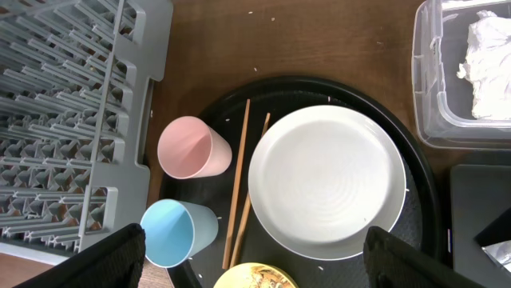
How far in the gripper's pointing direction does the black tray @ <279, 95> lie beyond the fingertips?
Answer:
~30.0 cm
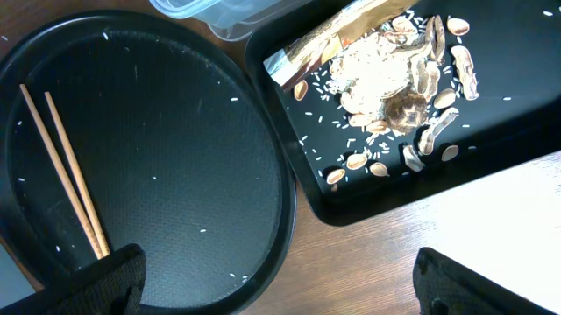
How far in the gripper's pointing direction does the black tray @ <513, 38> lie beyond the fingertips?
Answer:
~18.8 cm
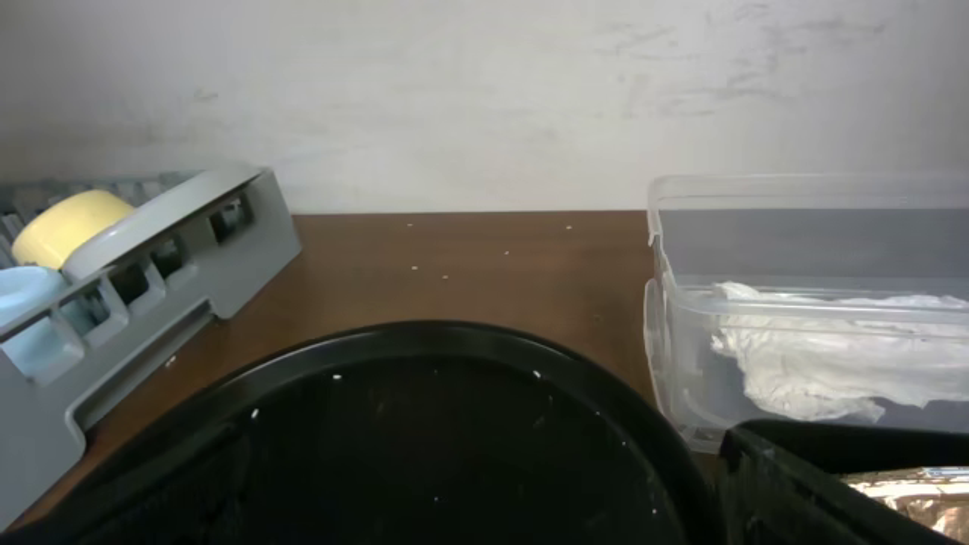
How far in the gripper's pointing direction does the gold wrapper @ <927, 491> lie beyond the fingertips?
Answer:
~9.2 cm
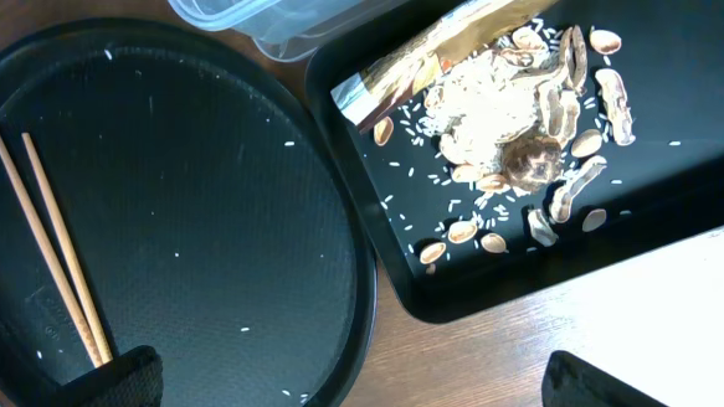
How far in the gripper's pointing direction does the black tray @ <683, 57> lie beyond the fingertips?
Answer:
~18.8 cm
